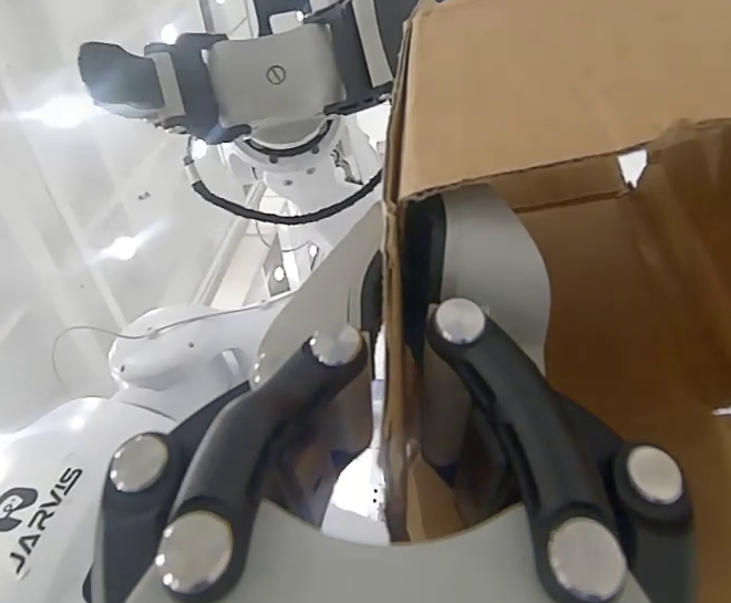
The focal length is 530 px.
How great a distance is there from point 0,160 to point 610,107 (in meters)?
4.515

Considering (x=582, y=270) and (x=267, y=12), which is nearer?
(x=582, y=270)

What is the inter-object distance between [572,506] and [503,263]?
4.2 cm

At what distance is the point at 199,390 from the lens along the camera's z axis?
0.547 m

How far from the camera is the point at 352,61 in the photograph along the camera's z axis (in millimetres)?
224

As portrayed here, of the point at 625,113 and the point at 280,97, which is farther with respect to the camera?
the point at 280,97

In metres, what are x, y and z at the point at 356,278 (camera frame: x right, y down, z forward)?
(-0.001, -0.005, 0.102)

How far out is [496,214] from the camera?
9.9cm

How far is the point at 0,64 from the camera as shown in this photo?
3457 millimetres

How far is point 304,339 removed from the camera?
9.6cm

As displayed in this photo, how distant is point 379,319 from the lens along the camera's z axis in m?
0.101

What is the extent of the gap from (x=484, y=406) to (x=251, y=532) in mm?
35

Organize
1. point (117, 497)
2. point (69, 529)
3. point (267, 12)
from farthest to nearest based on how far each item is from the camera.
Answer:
1. point (69, 529)
2. point (267, 12)
3. point (117, 497)

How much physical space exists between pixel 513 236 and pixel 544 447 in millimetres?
40

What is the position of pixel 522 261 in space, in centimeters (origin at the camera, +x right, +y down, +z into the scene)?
(2.9, -0.7, 9.6)

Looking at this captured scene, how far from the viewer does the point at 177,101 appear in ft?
0.696

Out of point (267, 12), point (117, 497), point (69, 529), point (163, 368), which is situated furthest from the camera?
point (163, 368)

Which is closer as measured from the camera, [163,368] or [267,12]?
[267,12]

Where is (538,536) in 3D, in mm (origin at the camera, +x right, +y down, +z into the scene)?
(20, 26, 65)

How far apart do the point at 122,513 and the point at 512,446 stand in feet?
0.170

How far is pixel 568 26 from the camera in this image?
0.100 meters

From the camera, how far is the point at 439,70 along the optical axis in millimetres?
108

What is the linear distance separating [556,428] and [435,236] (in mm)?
40
